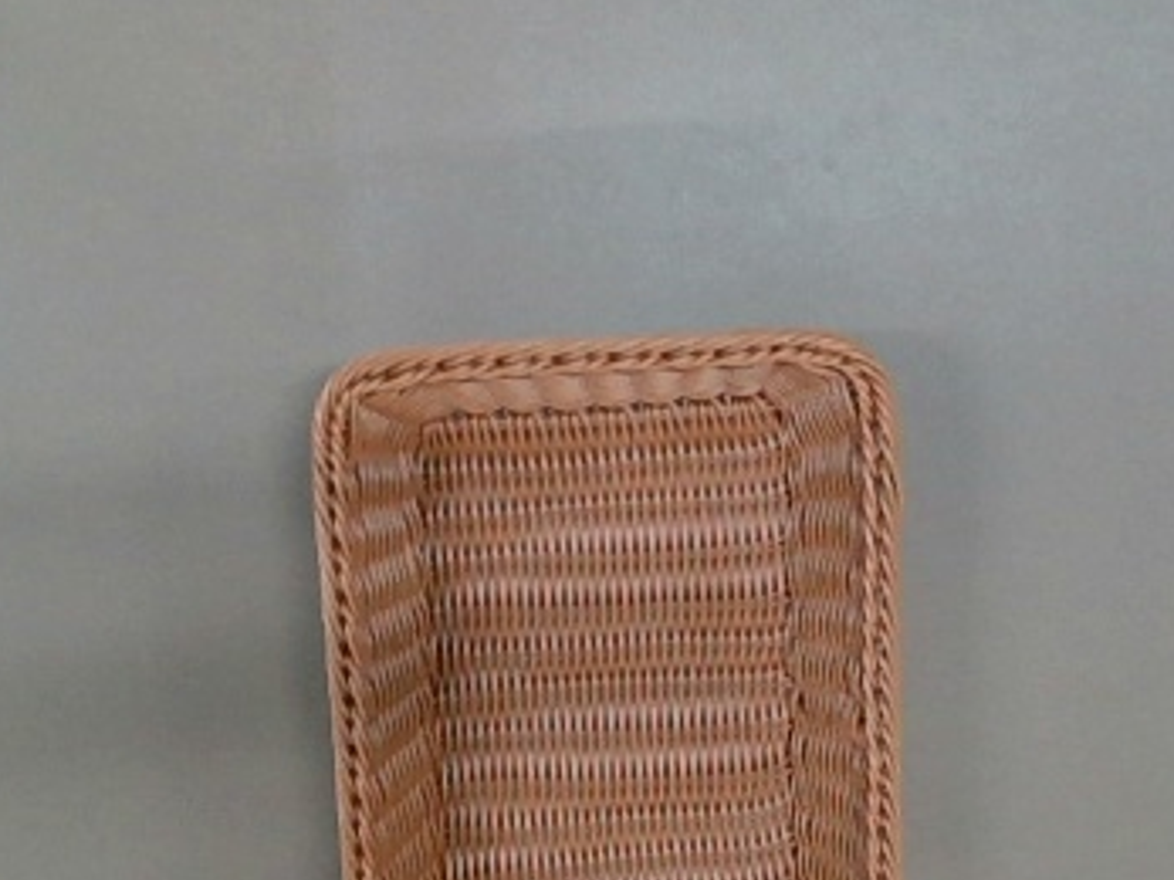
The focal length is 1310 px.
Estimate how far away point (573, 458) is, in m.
0.603
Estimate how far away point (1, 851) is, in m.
0.629
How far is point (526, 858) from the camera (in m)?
0.629
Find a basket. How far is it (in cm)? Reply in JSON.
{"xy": [610, 556], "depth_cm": 60.9}
